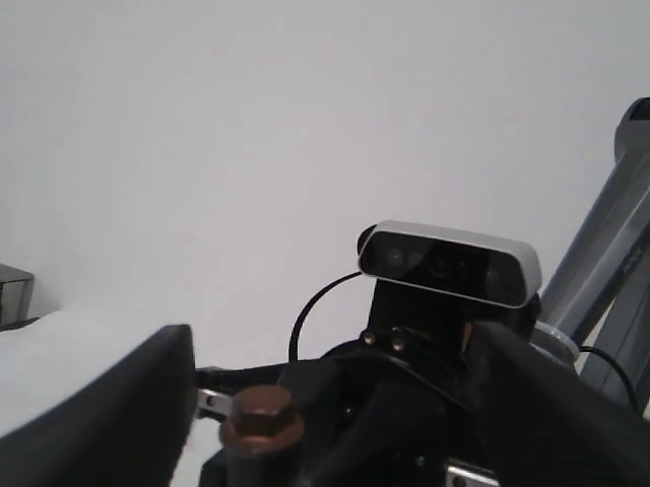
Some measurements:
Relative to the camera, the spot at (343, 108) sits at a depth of 71.7 centimetres.
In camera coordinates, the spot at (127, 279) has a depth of 76.9 centimetres.
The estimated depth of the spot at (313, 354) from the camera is 72.8 centimetres.
